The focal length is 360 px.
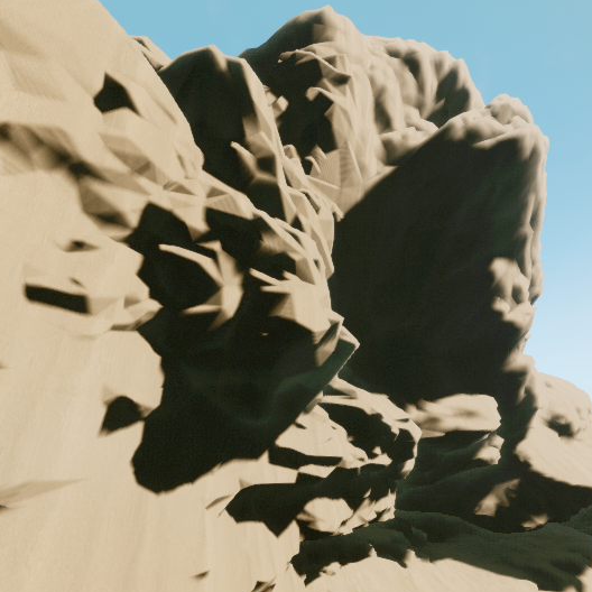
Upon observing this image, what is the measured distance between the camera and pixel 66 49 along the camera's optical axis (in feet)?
23.7

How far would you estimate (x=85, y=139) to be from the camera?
7905mm

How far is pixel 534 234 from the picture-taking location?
28.4 m

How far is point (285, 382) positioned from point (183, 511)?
17.0ft

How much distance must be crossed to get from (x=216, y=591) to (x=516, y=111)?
32.7 metres

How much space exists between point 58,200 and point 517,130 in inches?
1038

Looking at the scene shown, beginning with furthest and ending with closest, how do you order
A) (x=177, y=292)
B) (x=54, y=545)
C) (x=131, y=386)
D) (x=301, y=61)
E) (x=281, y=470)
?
(x=301, y=61) → (x=281, y=470) → (x=177, y=292) → (x=131, y=386) → (x=54, y=545)

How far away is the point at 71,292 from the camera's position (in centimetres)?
740

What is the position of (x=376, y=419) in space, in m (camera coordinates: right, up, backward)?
(3.96, -6.07, -17.27)

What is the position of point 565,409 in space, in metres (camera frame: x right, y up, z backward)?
(24.19, -10.19, -30.71)

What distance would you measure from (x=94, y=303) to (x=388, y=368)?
2069cm

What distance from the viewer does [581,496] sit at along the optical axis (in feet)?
77.3

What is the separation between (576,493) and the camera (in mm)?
23775

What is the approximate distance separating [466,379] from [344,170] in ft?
58.4

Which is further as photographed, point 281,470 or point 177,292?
point 281,470

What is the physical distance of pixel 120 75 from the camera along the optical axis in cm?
866

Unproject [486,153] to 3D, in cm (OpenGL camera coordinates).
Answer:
(1236, 926, -2281)

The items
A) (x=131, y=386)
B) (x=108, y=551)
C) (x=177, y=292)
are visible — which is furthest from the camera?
(x=177, y=292)

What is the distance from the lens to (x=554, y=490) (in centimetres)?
2465

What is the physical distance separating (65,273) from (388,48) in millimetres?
28186

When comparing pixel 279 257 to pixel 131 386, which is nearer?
pixel 131 386

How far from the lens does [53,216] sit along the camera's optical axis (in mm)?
7845

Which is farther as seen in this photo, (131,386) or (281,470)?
(281,470)
